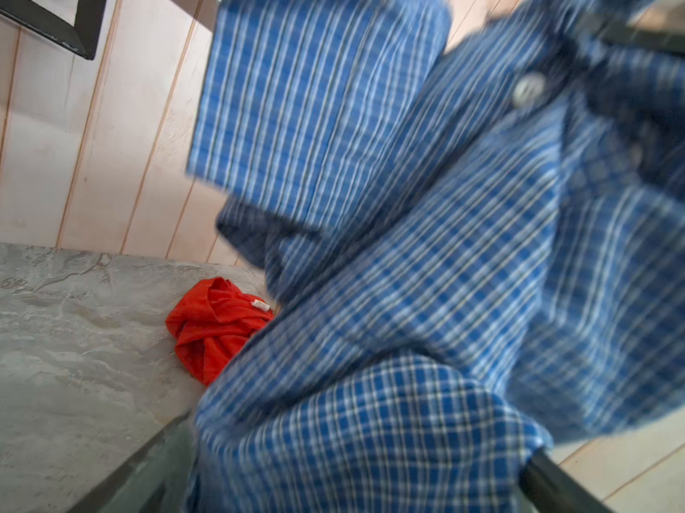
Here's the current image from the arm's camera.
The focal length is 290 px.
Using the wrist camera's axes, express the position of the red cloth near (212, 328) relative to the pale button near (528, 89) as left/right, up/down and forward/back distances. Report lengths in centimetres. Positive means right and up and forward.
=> -23.9, -14.7, 25.5
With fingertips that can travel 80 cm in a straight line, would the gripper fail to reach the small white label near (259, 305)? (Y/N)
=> N.
